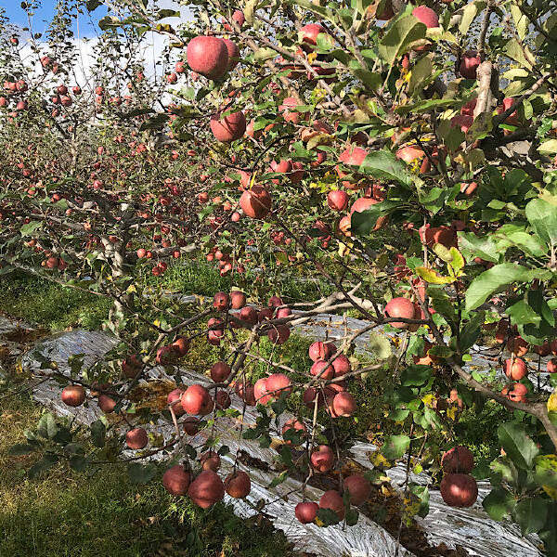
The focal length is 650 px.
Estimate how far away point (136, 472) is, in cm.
122.7
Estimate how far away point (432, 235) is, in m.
1.20
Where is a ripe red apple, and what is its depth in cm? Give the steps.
Position in the image: (208, 57)
Edges: (191, 40), (225, 72)
Size in pixels = √((225 − 191)² + (72 − 40)²) = 47 px
True size ≈ 8.8 cm
Depth = focal length × true size / size in pixels = 650 × 8.8 / 47 = 121.7 cm
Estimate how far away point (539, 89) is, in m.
1.27
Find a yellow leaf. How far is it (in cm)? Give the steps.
Position in the image: (433, 276)
Edges: (416, 270), (453, 281)
Size in pixels = √((453 − 416)² + (281 − 270)²) = 39 px
True size ≈ 6.0 cm
Depth = focal length × true size / size in pixels = 650 × 6.0 / 39 = 100.0 cm
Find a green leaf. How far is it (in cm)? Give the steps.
Position in the image: (494, 282)
Edges: (466, 298), (523, 266)
Size in pixels = √((523 − 466)² + (298 − 266)²) = 65 px
True size ≈ 7.7 cm
Depth = focal length × true size / size in pixels = 650 × 7.7 / 65 = 77.0 cm
